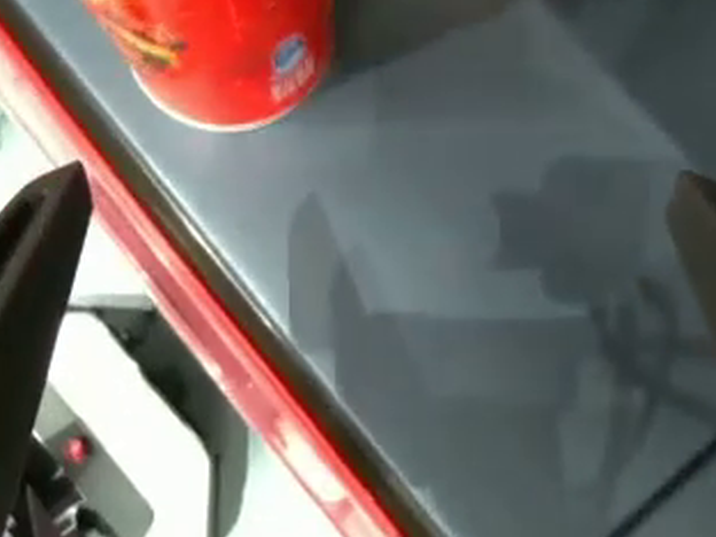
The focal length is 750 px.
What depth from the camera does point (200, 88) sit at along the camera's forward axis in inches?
8.52

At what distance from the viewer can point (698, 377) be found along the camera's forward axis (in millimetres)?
253

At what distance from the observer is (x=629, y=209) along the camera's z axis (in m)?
0.259

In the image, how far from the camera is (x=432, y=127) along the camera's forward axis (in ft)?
0.844

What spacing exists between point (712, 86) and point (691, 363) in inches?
3.89

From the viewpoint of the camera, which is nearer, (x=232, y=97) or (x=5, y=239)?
(x=5, y=239)

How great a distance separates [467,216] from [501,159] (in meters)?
0.024

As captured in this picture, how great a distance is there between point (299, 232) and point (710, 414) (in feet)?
0.483

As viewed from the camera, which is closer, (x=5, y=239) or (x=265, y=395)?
(x=5, y=239)

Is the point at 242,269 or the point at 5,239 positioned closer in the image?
the point at 5,239

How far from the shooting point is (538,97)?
0.261 m

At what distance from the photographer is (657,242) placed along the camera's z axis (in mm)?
258

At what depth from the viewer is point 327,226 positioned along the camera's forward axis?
250mm

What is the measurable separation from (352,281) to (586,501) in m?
0.102

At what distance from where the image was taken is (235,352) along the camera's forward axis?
24.2cm

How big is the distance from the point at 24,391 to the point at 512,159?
0.195 metres

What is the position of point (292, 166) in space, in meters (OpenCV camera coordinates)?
(-0.022, -0.035, 0.252)

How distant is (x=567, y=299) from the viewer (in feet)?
0.831

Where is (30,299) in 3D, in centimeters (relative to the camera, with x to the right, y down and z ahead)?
(-4.3, 0.4, 9.8)

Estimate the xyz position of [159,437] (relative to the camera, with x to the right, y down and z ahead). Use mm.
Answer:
(-264, 221, 1001)

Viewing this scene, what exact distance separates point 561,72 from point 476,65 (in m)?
0.030
